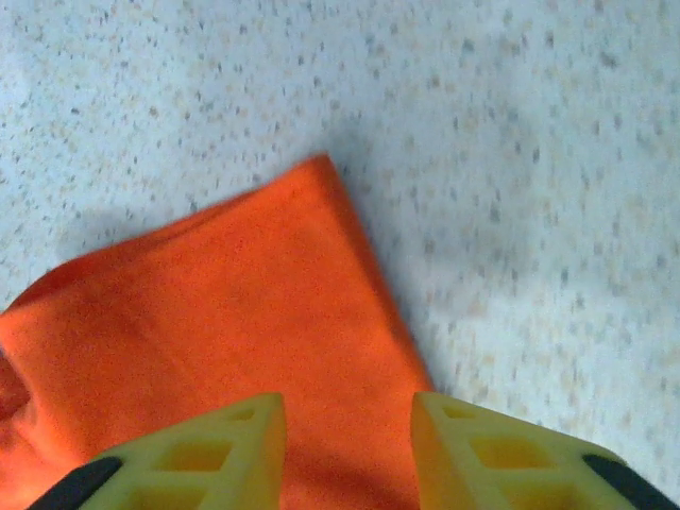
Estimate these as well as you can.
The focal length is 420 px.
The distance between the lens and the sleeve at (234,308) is 151 millimeters.
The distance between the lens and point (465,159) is 131 millimeters.
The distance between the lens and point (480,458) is 71 millimeters.
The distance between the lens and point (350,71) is 141 millimeters.
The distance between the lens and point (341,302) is 138 millimeters.
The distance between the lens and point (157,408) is 154 millimeters.
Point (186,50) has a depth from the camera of 157 millimeters.
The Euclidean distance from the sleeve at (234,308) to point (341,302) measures 41 millimeters.
